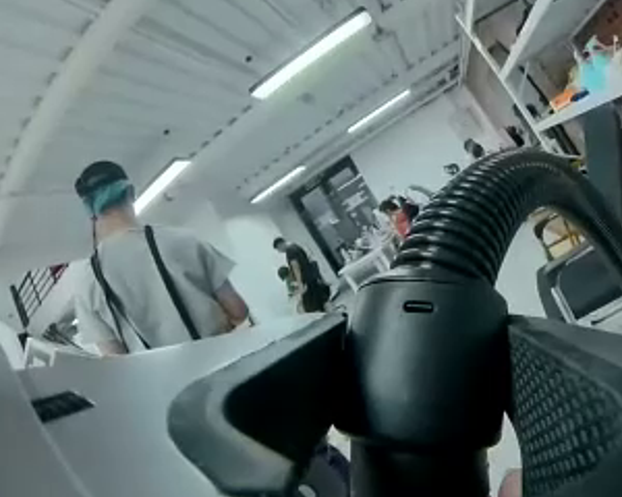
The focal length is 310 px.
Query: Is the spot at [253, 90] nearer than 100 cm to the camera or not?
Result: No.
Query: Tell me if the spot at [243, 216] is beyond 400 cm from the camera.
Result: Yes.
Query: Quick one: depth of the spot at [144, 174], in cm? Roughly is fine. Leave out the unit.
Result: 393
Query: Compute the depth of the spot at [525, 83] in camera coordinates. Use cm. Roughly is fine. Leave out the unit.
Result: 156
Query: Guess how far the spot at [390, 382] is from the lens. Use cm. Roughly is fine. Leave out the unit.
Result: 9
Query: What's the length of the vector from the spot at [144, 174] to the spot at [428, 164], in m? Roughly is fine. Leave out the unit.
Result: 4.43
